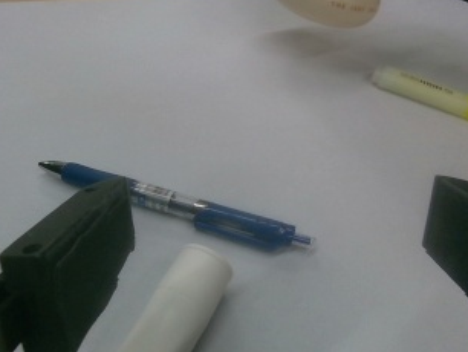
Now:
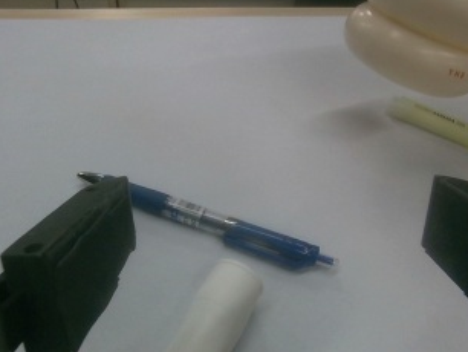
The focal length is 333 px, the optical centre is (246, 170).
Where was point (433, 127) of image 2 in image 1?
[420, 96]
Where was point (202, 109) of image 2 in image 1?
[175, 88]
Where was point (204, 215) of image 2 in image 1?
[172, 199]
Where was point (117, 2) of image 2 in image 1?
out of view
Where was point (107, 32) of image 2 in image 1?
[75, 12]
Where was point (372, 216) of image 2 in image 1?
[353, 192]
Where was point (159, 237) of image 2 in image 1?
hidden
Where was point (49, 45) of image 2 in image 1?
[12, 27]
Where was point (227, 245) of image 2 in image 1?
[198, 229]
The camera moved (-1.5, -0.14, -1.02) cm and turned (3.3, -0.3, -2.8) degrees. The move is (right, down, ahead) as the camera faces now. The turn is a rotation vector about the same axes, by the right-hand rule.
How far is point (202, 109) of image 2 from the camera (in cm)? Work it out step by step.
In image 1: (175, 88)
Lens distortion: small
Without the rotation = (175, 88) rotated by (-3.3, 0.3, 2.8) degrees = (181, 105)
Disparity in x = 181 - 202 = -21 px
Pixels from centre = 181 - 246 = -65 px
Depth = (focal length × move right - pixels from centre × move ahead) / disparity = (333 × (-1.5) - (-65) × (-1.02)) / (-21) = (-499.5 - 66.3) / (-21) = -565.8 / (-21) = 26.9 cm
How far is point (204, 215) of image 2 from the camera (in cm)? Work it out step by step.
In image 1: (172, 199)
Lens distortion: small
Without the rotation = (172, 199) rotated by (-3.3, 0.3, 2.8) degrees = (172, 215)
Disparity in x = 172 - 204 = -32 px
Pixels from centre = 172 - 246 = -74 px
Depth = (focal length × move right - pixels from centre × move ahead) / disparity = (333 × (-1.5) - (-74) × (-1.02)) / (-32) = (-499.5 - 75.48) / (-32) = -574.98 / (-32) = 18.0 cm
